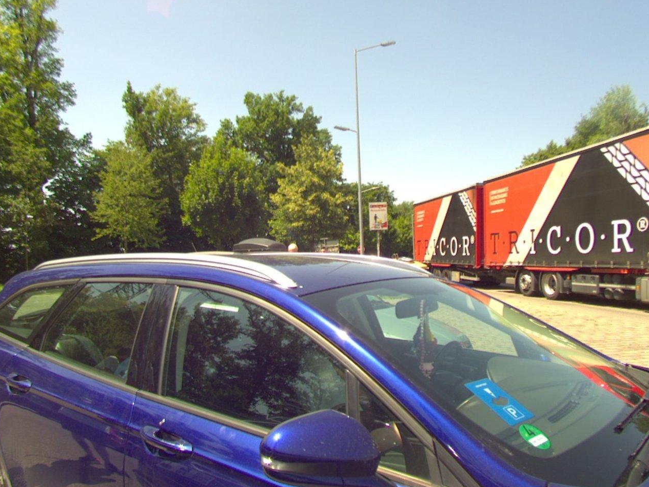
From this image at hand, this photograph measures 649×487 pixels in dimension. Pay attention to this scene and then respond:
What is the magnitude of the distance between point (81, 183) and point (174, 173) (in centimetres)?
1115

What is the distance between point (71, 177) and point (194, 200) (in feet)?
35.0

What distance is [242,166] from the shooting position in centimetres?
3633

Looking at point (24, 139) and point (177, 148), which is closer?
point (24, 139)

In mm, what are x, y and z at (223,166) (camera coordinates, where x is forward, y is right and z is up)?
(35398, -7159, 5260)

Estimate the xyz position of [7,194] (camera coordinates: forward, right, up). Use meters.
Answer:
(26.08, -16.97, 2.54)

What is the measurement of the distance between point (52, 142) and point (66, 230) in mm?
6273

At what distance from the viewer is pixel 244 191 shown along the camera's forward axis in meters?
34.6

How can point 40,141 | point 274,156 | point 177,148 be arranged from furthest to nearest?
point 274,156 → point 177,148 → point 40,141

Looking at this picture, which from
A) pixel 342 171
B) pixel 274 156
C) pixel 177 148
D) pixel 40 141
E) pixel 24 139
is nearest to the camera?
pixel 342 171

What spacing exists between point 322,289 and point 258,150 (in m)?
68.8

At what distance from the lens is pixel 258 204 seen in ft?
119

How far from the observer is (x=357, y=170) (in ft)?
90.1

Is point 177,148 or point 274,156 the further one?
point 274,156

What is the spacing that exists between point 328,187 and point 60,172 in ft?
83.5

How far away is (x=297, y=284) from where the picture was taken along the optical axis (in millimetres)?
2573

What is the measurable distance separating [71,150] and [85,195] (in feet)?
27.4

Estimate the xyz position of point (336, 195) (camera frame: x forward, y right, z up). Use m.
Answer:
(23.58, 0.49, 2.14)

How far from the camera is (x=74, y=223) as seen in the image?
39313 mm

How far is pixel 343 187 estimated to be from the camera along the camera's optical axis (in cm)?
2463

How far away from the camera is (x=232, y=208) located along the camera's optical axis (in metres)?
34.2

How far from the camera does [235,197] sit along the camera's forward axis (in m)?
34.4

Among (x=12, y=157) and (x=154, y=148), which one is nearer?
(x=12, y=157)
